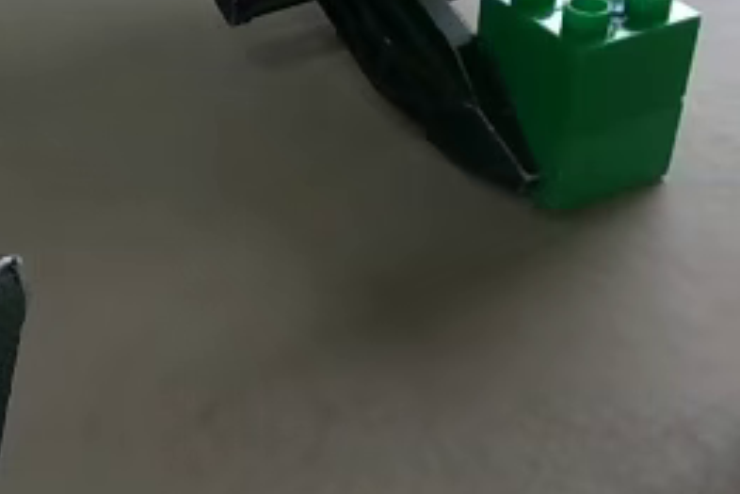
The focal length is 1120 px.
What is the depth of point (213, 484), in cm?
19.0
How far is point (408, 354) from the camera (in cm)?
21.2
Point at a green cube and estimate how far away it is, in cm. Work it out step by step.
Pixel: (591, 43)
Edge pixels: (513, 98), (696, 39)
Size in the image = √((696 - 513)² + (98 - 39)²) = 192 px
True size ≈ 3.9 cm
Distance from the camera = focal length · true size / size in the image = 1120 · 3.9 / 192 = 22.8 cm
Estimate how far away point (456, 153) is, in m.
0.248
